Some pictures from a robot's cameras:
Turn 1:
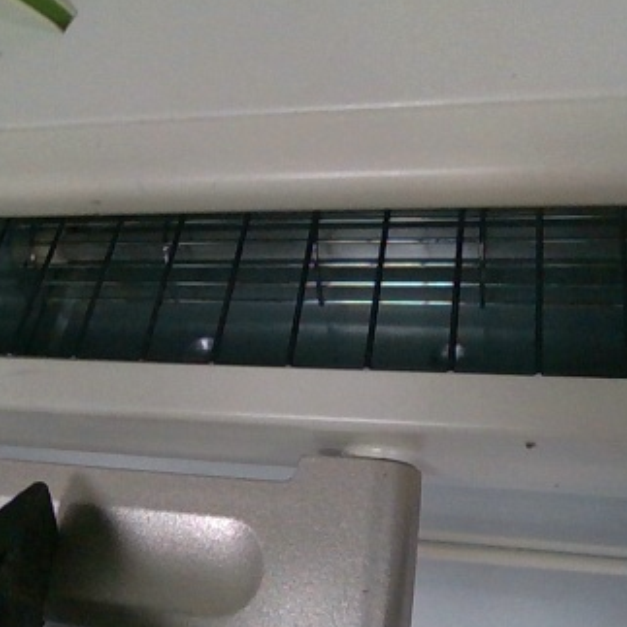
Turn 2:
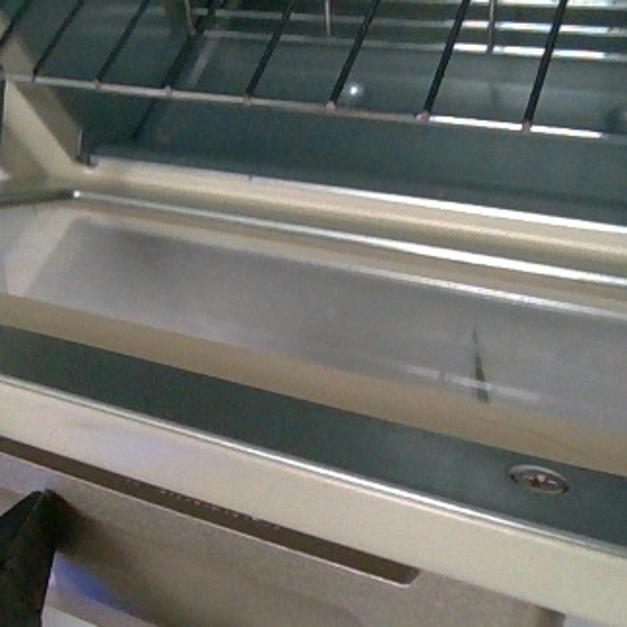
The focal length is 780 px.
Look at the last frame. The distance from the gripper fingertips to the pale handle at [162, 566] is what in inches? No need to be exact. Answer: Something like 1 inch.
